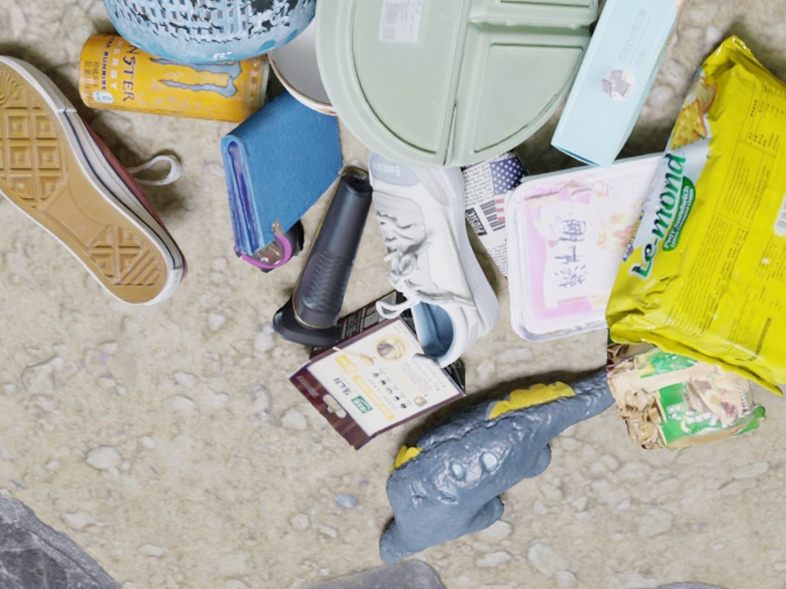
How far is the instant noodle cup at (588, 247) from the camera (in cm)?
85.1
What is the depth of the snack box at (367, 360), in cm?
98.3
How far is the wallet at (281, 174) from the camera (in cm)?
82.0
